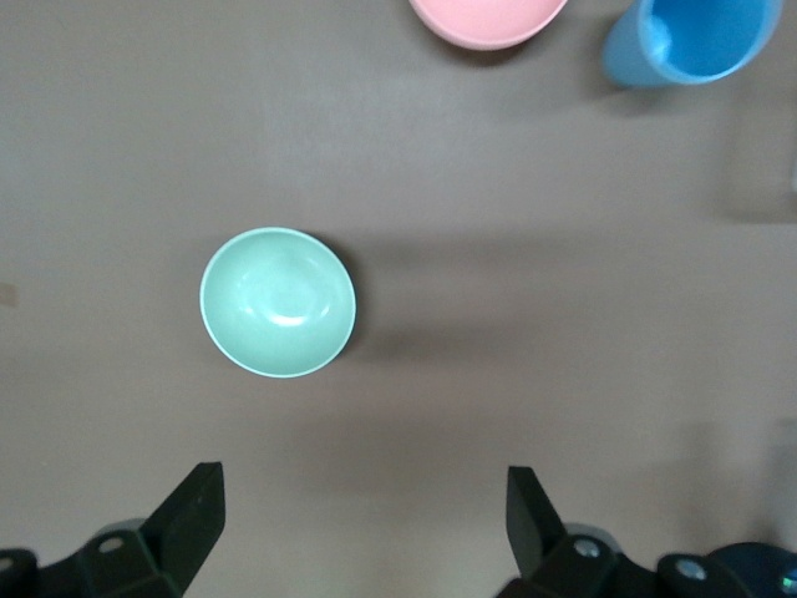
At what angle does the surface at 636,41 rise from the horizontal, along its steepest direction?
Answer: about 86 deg
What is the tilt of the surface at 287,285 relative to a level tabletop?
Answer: about 5 deg
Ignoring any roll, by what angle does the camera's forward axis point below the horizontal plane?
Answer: about 75 deg
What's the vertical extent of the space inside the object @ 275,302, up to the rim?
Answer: about 40 mm
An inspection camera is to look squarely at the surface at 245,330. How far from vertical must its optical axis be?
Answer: about 49 deg
